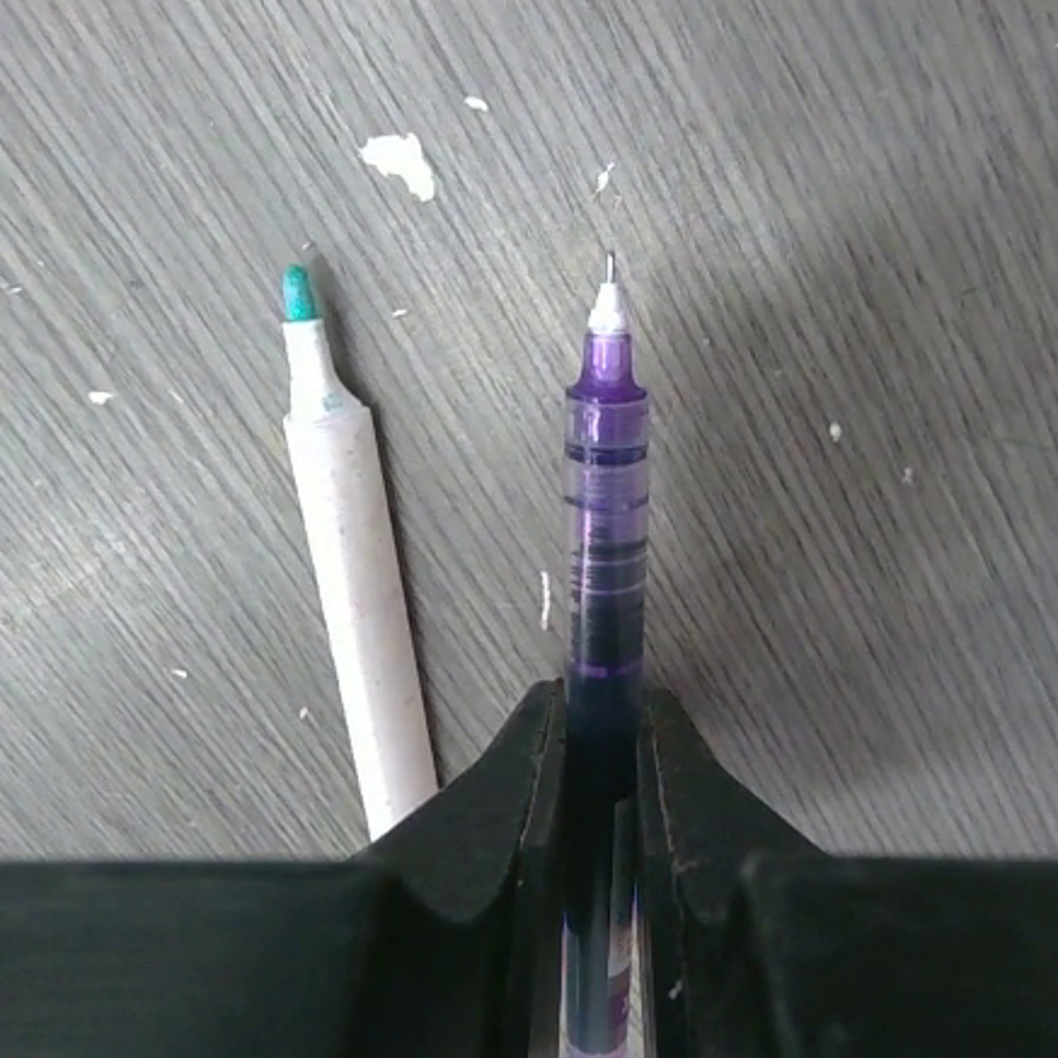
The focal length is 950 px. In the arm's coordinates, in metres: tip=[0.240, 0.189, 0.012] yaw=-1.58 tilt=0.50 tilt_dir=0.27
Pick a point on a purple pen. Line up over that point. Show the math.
Purple pen: at (606, 405)
Spot straight below the gripper: (607, 690)
Error right in the image ~ 0.006 m
Error up in the image ~ 0.054 m
Image right, in the arm's axes = (cos(yaw), sin(yaw)) = (cos(-1.58), sin(-1.58)) = (-0.009, -1.000)
Image up, in the arm's axes = (-sin(yaw), cos(yaw)) = (1.000, -0.009)
Move = error right * image right + error up * image up = 0.006 * (-0.009, -1.000) + 0.054 * (1.000, -0.009) = (0.054, -0.006) m
New position = tip + move = (0.240, 0.189) + (0.054, -0.006) = (0.294, 0.183) m
Distance to move = sqrt(0.054**2 + (-0.006)**2) = 0.054 m
Lined up already (within 0.02 m)? 0.054 >= 0.02, so no
